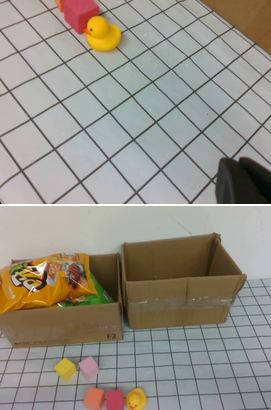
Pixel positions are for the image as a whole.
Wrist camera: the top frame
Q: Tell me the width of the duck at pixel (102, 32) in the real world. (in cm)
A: 4.9 centimeters
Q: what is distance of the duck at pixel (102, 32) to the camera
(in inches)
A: 14.0 inches
